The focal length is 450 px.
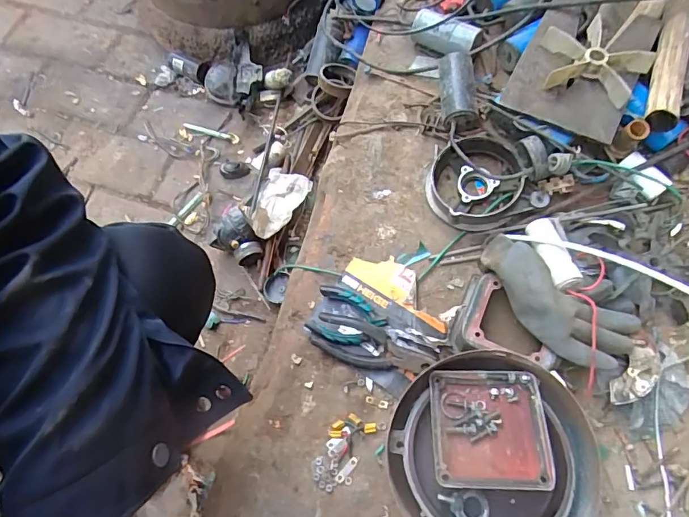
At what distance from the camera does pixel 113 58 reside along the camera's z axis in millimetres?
1056

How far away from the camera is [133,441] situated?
10.43 inches

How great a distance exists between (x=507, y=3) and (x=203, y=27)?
609 mm

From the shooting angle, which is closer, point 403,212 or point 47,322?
point 47,322

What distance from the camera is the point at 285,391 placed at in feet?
1.86

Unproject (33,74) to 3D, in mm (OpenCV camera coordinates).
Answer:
(-707, -418, 1032)

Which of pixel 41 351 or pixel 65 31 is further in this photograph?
pixel 65 31

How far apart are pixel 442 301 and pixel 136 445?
416 millimetres

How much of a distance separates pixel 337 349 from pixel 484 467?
0.21 meters

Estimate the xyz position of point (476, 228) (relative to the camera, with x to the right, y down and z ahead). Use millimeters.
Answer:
(179, -41, 615)

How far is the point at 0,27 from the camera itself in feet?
3.77

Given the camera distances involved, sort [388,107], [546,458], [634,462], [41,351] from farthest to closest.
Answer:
[388,107], [634,462], [546,458], [41,351]

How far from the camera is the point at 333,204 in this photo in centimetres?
68.3

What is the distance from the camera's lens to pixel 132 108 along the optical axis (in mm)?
993

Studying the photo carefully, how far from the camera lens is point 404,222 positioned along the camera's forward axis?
640mm

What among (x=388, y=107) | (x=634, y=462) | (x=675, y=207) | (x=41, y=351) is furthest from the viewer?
(x=388, y=107)

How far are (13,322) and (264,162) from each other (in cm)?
66.2

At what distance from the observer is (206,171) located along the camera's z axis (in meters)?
0.90

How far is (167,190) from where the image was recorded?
0.90 meters

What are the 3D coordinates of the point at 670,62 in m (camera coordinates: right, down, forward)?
(0.421, -0.253, 0.585)

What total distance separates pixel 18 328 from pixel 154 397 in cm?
8.8

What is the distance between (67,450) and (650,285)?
611 mm

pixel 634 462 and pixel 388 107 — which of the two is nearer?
pixel 634 462
